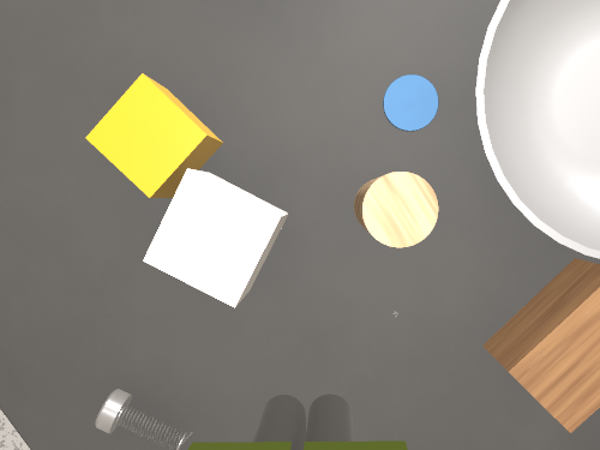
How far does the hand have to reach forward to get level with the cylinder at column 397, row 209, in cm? 3.8 cm
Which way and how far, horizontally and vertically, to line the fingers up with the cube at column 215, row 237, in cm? 3.9 cm to the left and 4.7 cm up
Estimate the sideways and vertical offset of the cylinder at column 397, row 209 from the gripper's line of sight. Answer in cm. 2.7 cm to the right and 5.9 cm up
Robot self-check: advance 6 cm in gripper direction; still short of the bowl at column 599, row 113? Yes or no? yes
